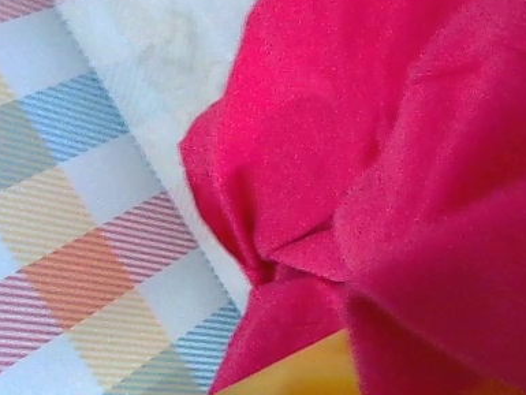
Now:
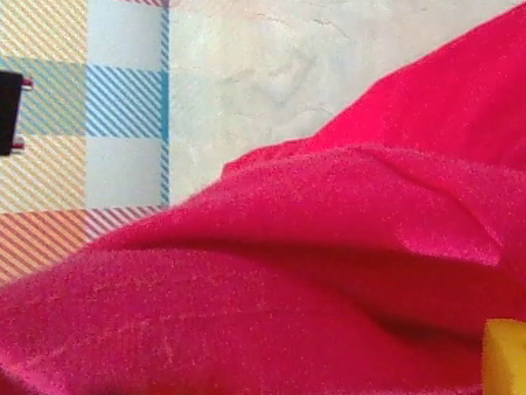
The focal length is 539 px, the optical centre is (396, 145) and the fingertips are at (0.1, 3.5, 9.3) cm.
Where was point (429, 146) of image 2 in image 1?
[321, 74]
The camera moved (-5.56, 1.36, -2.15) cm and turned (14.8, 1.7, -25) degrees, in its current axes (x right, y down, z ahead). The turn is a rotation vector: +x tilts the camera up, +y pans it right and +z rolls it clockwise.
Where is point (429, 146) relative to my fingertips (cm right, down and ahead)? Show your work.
In image 1: (321, 74)
Lens distortion: small
With the camera's turn undone = (321, 74) rotated by (-14.8, -1.7, 25) degrees = (313, 181)
Shift in x = 313 - 429 = -116 px
Pixels from centre = 313 - 396 = -83 px
Depth = (focal length * move right - pixels from centre * move ahead) / shift = (539 * (-5.56) - (-83) * (-2.15)) / (-116) = (-2996.84 - 178.45) / (-116) = -3175.29 / (-116) = 27.4 cm
Right of the camera = (x - centre x) * depth / focal length = (429 - 396) * 27.4 / 539 = 1.7 cm
Down from the camera = (y - centre y) * depth / focal length = (146 - 145) * 27.4 / 539 = 0.1 cm
From the fingertips = (right, down, depth) - fingertips = (1.7, 0.1, 27.4) - (0.1, 3.5, 9.3) = (1.6, -3.4, 18.1) cm
Between the fingers? no
